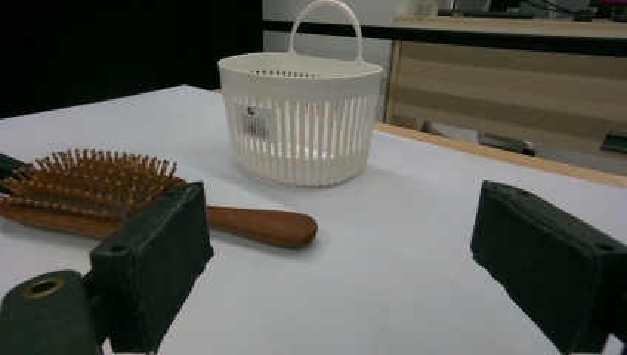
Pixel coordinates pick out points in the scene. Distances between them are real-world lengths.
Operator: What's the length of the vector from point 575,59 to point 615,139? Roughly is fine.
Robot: I'd say 313 mm.
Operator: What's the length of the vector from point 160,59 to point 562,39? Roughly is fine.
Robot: I'd say 1205 mm.
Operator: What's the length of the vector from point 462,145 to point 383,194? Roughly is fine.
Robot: I'd say 221 mm.
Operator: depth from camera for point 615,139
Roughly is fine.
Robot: Close to 1099 mm.
